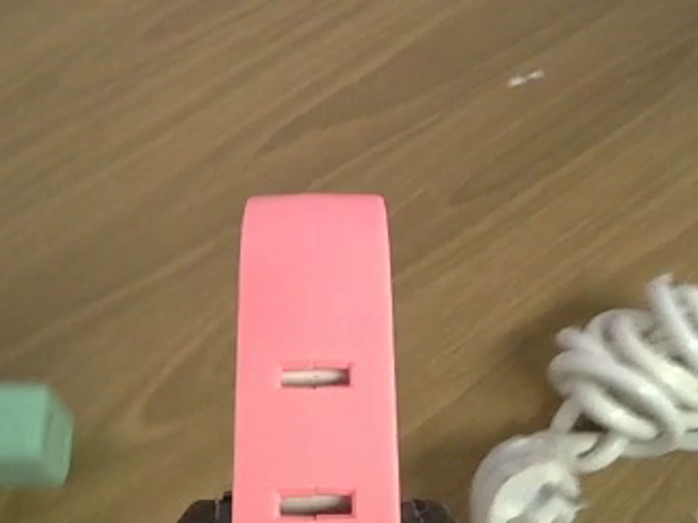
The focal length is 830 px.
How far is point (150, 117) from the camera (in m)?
0.380
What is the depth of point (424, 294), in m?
0.334
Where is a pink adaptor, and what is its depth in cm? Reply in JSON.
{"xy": [323, 481], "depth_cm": 8.0}
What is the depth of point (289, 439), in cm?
8.2
